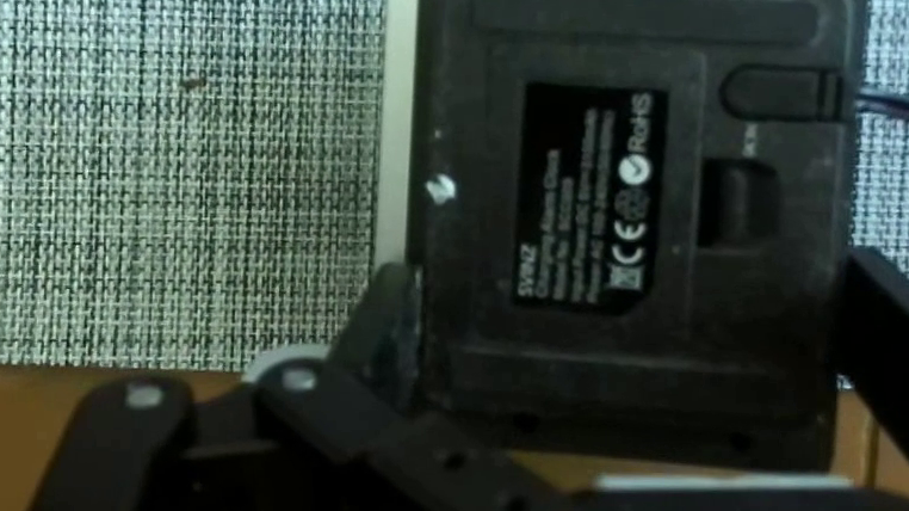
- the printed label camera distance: 15.1 cm
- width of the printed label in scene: 2.4 cm
